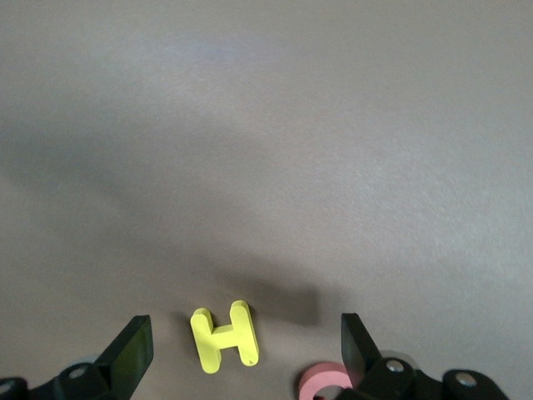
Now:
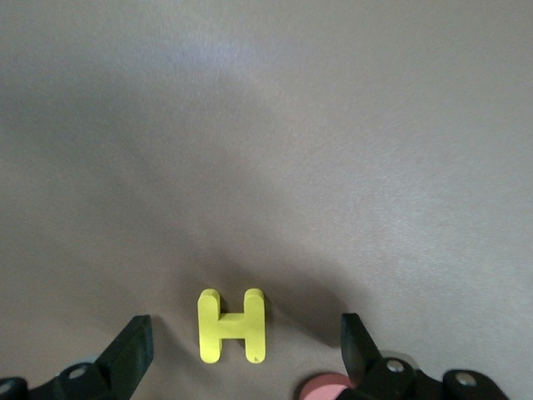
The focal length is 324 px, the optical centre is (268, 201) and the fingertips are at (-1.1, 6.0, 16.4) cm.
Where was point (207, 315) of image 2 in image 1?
[201, 331]
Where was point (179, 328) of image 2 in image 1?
[176, 342]
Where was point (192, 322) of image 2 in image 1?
[188, 336]
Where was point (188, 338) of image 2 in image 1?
[186, 350]
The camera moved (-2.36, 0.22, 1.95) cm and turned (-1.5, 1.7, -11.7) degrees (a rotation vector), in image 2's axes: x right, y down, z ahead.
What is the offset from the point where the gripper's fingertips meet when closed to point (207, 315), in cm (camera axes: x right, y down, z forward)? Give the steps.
Same point in image 1: (201, 331)
Lens distortion: small
Without the rotation = (201, 331) rotated by (1.5, -1.7, 11.7) degrees = (168, 305)
Shift in x = 168 - 207 = -39 px
Pixels from centre = 168 - 268 = -100 px
Depth = (focal length * move right - pixels from centre * move ahead) / shift = (324 * (-2.36) - (-100) * 1.95) / (-39) = (-764.64 - (-195)) / (-39) = -569.64 / (-39) = 14.6 cm
Right of the camera = (x - centre x) * depth / focal length = (207 - 268) * 14.6 / 324 = -2.7 cm
Down from the camera = (y - centre y) * depth / focal length = (315 - 201) * 14.6 / 324 = 5.1 cm
From the fingertips = (right, down, depth) - fingertips = (-2.7, 5.1, 14.6) - (-1.1, 6.0, 16.4) = (-1.6, -0.9, -1.8) cm
Is that point where the fingertips would close? maybe
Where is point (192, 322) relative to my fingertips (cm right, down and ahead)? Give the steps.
Same point in image 1: (188, 336)
Lens distortion: small
Without the rotation = (188, 336) rotated by (1.5, -1.7, 11.7) degrees = (154, 307)
Shift in x = 154 - 192 = -38 px
Pixels from centre = 154 - 268 = -114 px
Depth = (focal length * move right - pixels from centre * move ahead) / shift = (324 * (-2.36) - (-114) * 1.95) / (-38) = (-764.64 - (-222.3)) / (-38) = -542.34 / (-38) = 14.3 cm
Right of the camera = (x - centre x) * depth / focal length = (192 - 268) * 14.3 / 324 = -3.4 cm
Down from the camera = (y - centre y) * depth / focal length = (322 - 201) * 14.3 / 324 = 5.3 cm
From the fingertips = (right, down, depth) - fingertips = (-3.4, 5.3, 14.3) - (-1.1, 6.0, 16.4) = (-2.3, -0.7, -2.1) cm
Is that point where the fingertips would close? maybe
